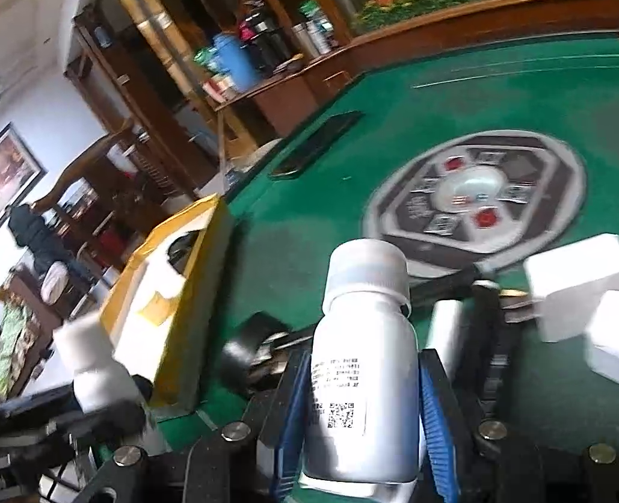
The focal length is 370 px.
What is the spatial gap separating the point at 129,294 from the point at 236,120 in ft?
6.36

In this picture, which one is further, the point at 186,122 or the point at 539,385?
the point at 186,122

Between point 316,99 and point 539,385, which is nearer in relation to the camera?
point 539,385

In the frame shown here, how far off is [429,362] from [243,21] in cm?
222.3

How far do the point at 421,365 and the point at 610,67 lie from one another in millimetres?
454

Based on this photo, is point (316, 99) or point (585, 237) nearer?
point (585, 237)

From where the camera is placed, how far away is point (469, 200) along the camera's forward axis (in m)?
0.27

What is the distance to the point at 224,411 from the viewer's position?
257 mm

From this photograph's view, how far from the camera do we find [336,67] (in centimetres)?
148.9

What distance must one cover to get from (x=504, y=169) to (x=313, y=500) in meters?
0.28

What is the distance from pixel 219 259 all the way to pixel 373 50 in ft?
4.30

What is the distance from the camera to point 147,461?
0.07 metres

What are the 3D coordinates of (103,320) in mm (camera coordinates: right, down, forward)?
(-274, 87, 427)

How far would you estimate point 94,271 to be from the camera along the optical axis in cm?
355.5

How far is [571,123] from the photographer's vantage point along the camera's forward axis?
266 mm

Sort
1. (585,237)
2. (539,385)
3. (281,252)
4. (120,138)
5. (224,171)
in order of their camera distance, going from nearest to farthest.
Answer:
(539,385), (585,237), (281,252), (120,138), (224,171)

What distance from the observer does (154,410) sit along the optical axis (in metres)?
0.27

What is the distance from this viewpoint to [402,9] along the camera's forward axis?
117.1 cm

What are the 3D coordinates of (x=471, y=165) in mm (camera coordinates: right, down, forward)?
(144, -79, 305)

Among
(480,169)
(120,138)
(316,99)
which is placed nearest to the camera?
(480,169)

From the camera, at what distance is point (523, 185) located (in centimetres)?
24.8

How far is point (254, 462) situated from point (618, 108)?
394mm

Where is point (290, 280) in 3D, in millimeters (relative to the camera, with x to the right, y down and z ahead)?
(-17, 26, 330)
